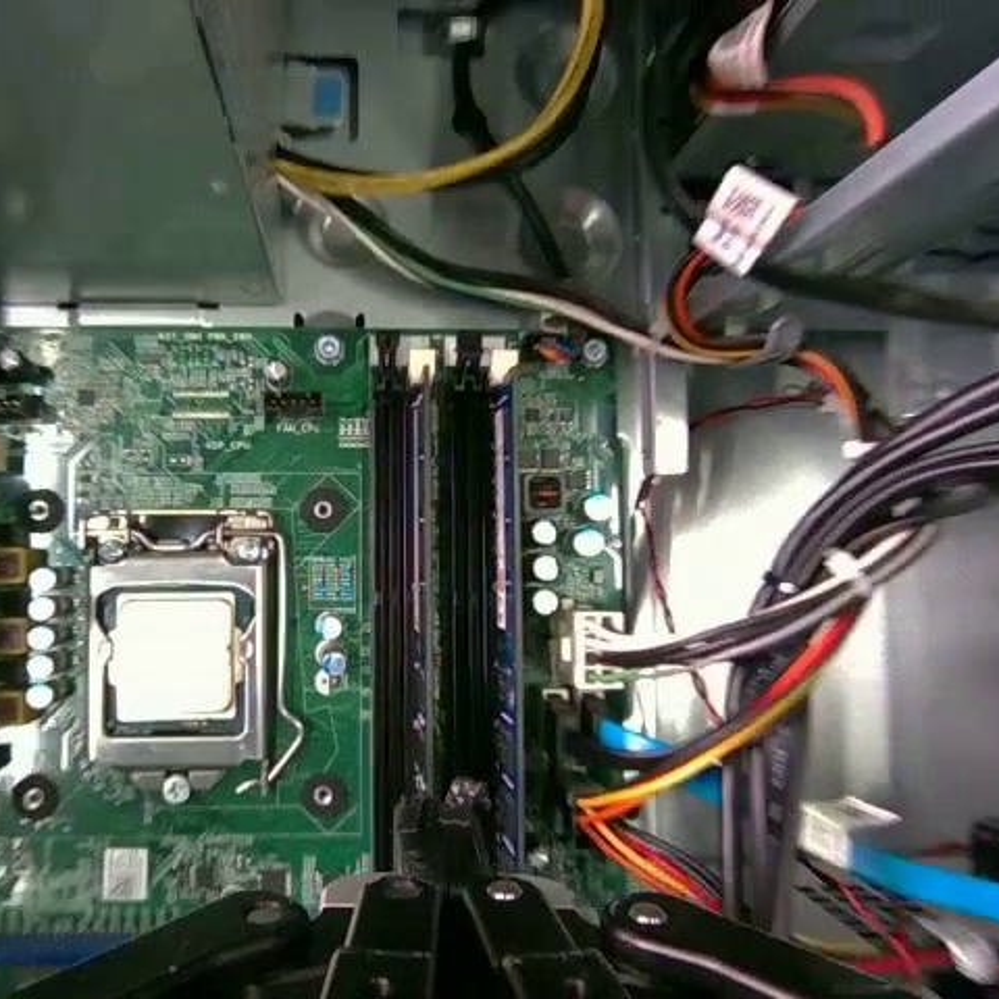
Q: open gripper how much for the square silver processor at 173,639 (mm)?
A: 31 millimeters
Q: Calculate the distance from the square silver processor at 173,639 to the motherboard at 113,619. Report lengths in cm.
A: 1.7 centimeters
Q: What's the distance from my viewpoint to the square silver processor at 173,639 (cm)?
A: 21.2 centimeters
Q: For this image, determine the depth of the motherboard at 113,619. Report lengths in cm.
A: 21.3 centimeters
